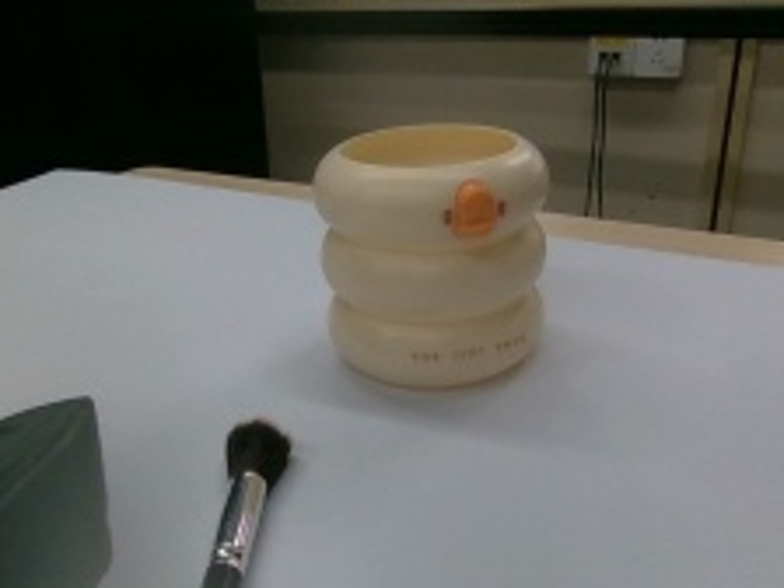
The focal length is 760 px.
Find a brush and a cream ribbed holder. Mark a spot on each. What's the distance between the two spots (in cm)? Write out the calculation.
Brush: at (257, 439), depth ~ 29.3 cm
Cream ribbed holder: at (432, 190), depth ~ 29.8 cm
Difference in the image plane ~ 11.8 cm
Depth difference = 29.8 - 29.3 = 0.5 cm
Total distance = sqrt(difference in the image plane**2 + depth difference**2) = sqrt(11.8**2 + 0.5**2) = 11.8 cm
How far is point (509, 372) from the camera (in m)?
0.358
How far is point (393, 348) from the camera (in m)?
0.337
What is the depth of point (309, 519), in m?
0.275
